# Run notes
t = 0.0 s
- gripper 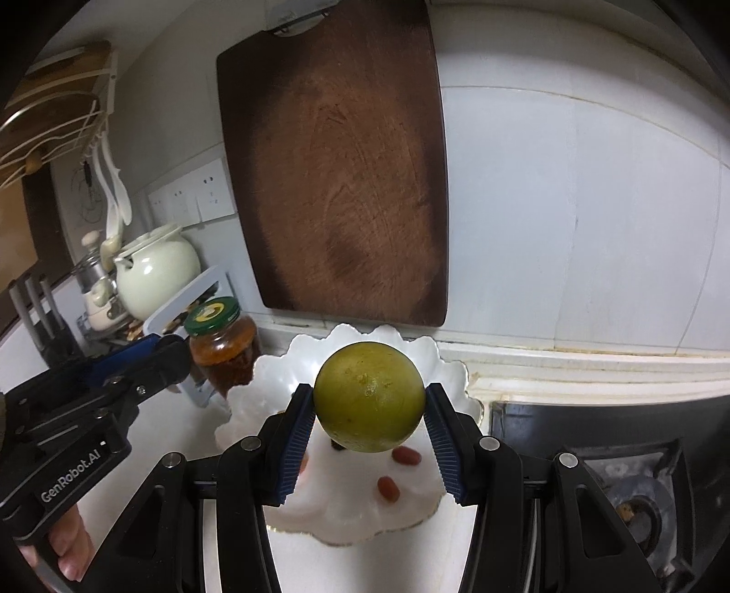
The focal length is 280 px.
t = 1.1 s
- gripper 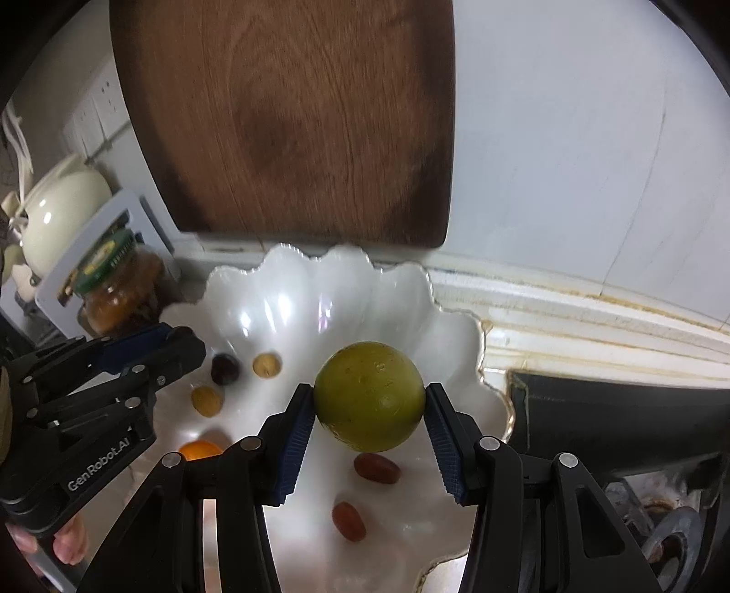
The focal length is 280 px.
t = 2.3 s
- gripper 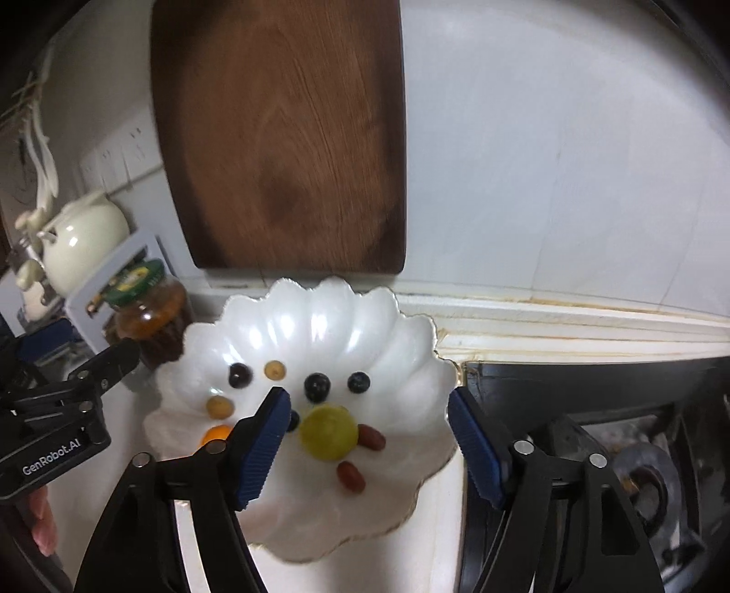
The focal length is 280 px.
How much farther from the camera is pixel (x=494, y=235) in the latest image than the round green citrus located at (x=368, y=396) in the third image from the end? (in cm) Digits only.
16.1

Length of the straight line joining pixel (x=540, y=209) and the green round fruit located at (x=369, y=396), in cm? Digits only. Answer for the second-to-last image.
17.1

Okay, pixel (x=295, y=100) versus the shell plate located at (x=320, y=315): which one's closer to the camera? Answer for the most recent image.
pixel (x=295, y=100)

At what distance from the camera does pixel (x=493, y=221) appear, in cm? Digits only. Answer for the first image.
26.6

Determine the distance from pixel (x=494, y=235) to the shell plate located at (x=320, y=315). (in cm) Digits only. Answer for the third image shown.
21.1

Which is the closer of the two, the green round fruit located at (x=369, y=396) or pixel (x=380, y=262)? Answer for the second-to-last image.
green round fruit located at (x=369, y=396)

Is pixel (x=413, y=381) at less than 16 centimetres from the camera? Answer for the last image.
no

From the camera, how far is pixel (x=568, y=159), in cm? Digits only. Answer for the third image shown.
18.6

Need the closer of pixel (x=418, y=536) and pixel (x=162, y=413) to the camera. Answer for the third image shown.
pixel (x=418, y=536)

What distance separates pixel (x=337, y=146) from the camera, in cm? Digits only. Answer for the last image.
19.9

